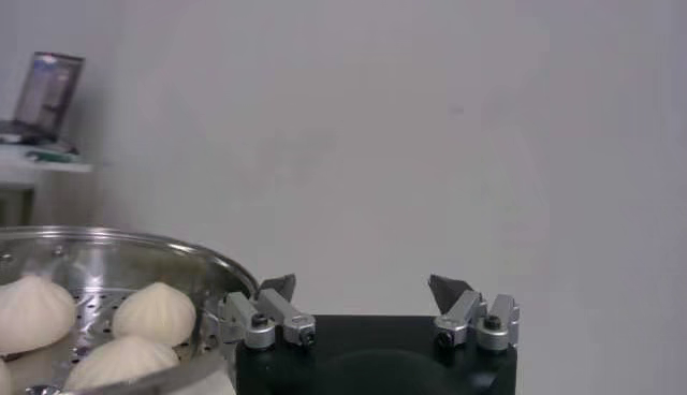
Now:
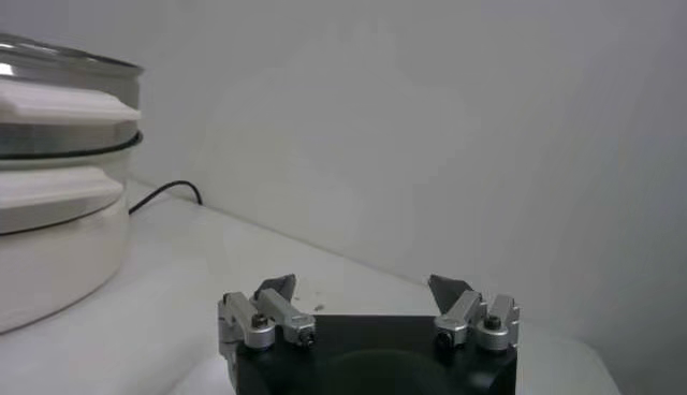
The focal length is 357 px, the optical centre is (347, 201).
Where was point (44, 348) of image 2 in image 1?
out of view
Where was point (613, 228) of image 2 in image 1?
out of view
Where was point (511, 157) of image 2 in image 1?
out of view
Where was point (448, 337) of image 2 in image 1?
on the gripper
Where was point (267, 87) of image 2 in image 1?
[388, 267]
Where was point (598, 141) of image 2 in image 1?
out of view
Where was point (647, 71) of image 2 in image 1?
out of view
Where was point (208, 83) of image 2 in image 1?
[327, 249]
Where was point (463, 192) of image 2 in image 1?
out of view
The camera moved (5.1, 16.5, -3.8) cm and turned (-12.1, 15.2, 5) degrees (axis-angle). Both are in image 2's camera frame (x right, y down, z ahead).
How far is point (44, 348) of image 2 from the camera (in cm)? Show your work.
Match in image 1: out of view, so can't triangulate
Depth by eye ≈ 27.6 cm
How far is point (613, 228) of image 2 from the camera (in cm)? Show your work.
Match in image 1: out of view, so can't triangulate
Depth by eye ≈ 44.6 cm
